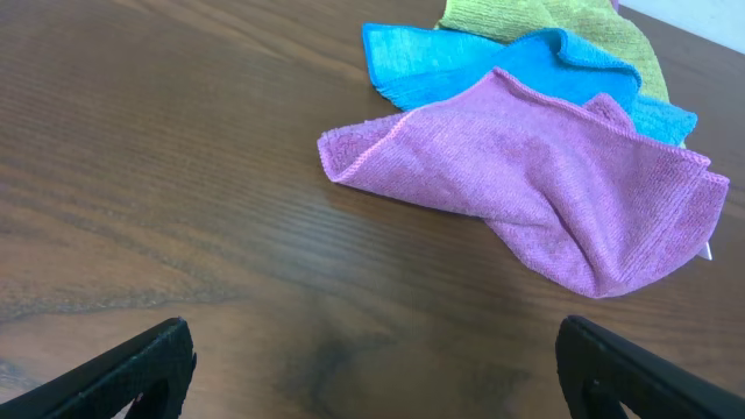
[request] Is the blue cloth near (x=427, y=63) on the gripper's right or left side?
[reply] Right, no doubt.
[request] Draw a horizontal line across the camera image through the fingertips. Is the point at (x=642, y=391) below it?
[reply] Yes.
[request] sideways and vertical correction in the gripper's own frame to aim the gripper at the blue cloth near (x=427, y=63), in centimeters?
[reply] Move the gripper 4.7 centimeters right and 5.0 centimeters up.
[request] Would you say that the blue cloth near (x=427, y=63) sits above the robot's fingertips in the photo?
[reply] Yes.
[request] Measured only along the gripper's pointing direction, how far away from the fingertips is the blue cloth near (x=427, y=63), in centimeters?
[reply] Around 26.5 centimeters forward.
